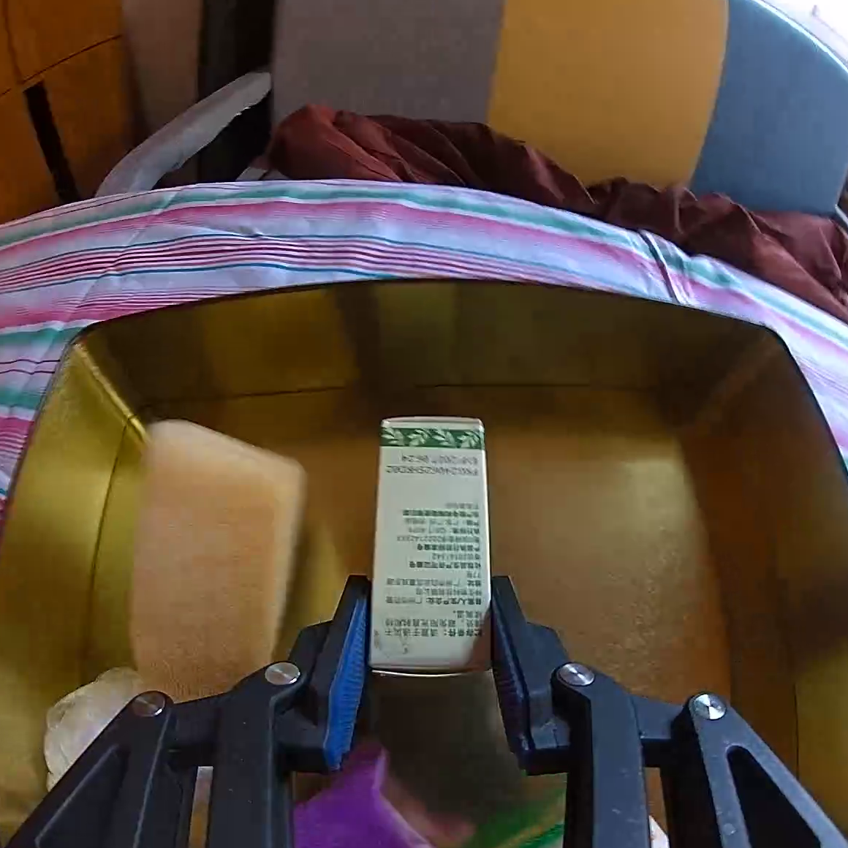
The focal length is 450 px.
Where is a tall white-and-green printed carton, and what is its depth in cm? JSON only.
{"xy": [431, 536], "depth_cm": 10.4}
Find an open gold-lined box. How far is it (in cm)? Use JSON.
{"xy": [797, 471], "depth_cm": 12.9}
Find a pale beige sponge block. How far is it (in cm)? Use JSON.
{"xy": [212, 544], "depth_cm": 10.7}
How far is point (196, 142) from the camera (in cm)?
39.6
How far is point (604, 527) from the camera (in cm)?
15.1
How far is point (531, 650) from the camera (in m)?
0.083
